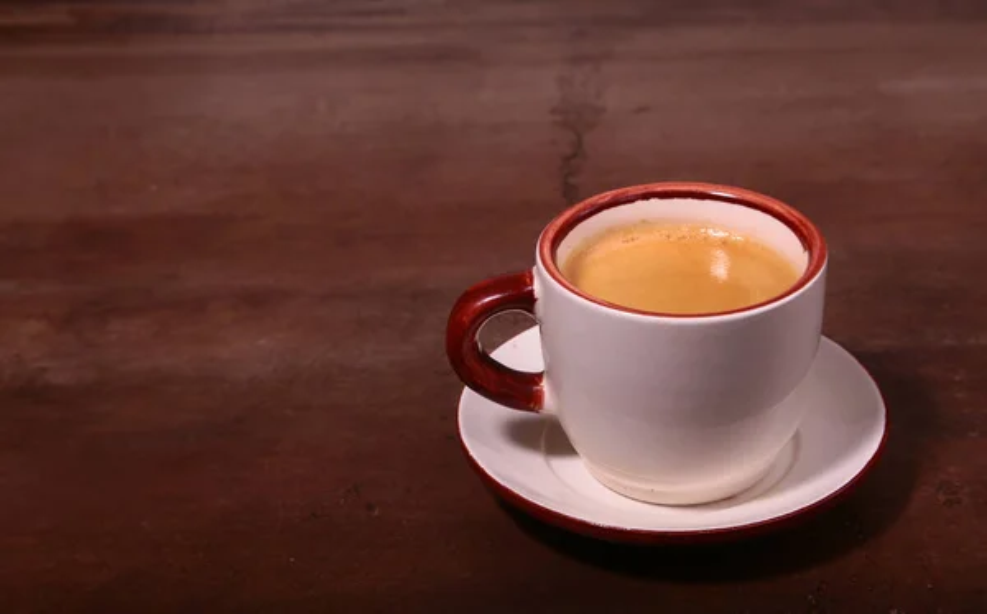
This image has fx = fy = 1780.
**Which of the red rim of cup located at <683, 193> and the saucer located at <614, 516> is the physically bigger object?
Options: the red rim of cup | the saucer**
the saucer

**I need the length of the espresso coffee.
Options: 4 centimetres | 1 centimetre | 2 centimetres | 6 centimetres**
6 centimetres

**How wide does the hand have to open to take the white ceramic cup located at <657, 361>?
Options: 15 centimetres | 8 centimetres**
8 centimetres

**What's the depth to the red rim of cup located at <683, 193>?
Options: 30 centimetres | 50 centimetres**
50 centimetres

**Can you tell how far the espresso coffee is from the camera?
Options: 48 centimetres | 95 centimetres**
48 centimetres

